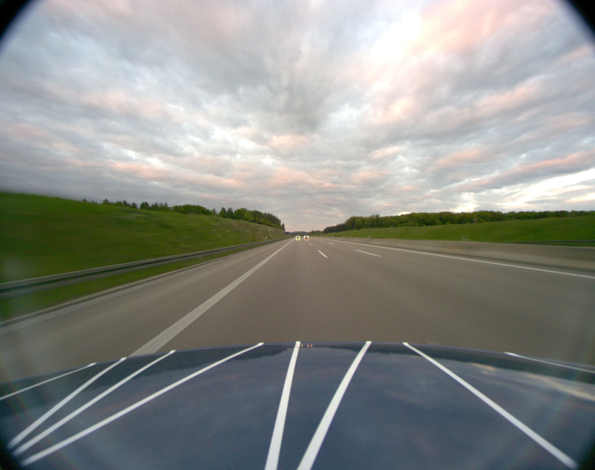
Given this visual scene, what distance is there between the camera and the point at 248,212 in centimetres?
7814

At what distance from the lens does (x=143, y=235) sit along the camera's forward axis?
14.1m

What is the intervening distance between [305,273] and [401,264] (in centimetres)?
527

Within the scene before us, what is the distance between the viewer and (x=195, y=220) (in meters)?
28.1

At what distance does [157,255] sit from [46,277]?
589 centimetres

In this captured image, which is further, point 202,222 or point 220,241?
point 202,222

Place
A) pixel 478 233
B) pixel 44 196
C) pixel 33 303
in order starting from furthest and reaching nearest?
pixel 478 233 > pixel 44 196 > pixel 33 303

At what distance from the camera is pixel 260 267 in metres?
11.1

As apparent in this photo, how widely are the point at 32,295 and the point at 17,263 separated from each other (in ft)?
15.9

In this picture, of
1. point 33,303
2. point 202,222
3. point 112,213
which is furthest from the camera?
point 202,222

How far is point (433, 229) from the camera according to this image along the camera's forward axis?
54234 millimetres

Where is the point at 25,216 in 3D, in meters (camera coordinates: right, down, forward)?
(-12.07, -0.90, 9.24)

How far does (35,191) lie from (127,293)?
37.4ft

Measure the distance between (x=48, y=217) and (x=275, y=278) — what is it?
1153 cm

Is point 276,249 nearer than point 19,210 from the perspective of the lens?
No

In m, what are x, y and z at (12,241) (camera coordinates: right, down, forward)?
(-10.59, 0.14, 7.75)

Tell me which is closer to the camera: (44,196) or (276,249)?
(44,196)

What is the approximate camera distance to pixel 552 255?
8444 millimetres

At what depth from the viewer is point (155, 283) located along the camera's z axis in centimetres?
775

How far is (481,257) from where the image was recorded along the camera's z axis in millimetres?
11572

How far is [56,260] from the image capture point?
796 centimetres

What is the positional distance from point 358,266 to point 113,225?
14928 millimetres

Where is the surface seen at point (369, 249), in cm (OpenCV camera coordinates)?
(719, 119, 2108)
